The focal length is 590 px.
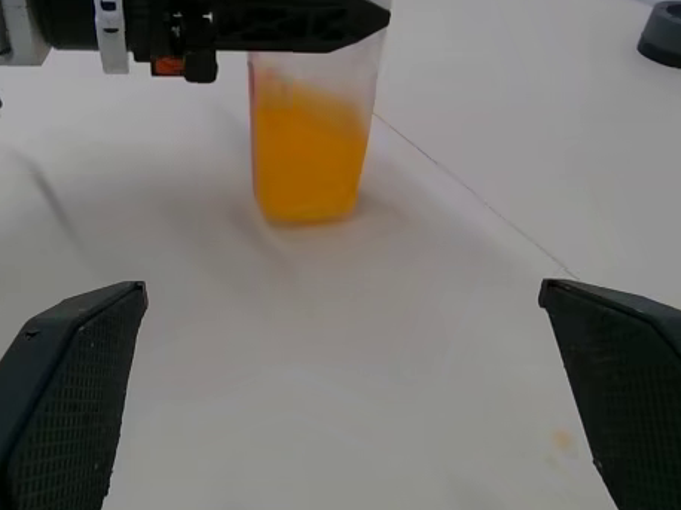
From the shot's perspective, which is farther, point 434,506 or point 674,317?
point 434,506

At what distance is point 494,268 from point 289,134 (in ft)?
0.397

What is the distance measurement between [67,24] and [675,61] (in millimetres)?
472

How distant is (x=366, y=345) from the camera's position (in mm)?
256

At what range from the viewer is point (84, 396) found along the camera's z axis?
0.073m

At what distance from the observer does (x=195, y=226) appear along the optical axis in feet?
0.996

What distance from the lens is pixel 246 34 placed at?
0.703 ft

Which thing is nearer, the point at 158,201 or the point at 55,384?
the point at 55,384

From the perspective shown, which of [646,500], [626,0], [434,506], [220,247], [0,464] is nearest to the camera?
[0,464]

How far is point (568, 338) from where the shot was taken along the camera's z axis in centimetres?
9.9

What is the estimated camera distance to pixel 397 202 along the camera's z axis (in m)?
0.333

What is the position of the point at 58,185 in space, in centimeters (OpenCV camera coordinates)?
(-15.8, -3.9, 31.7)

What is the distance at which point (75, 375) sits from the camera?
0.230 ft

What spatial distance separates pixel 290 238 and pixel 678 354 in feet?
0.783

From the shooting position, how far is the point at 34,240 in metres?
0.285

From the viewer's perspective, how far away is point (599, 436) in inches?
3.52

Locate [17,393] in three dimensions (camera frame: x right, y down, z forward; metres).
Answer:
(-0.036, 0.015, 0.062)

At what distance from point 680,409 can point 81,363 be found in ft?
0.238

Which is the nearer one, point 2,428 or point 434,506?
point 2,428

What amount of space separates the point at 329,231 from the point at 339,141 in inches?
2.04

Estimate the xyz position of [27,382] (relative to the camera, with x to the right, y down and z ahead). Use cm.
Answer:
(-3.5, 1.4, 6.4)

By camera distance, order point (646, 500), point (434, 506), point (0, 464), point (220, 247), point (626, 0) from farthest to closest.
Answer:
point (626, 0) > point (220, 247) > point (434, 506) > point (646, 500) > point (0, 464)

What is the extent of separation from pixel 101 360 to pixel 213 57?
174mm
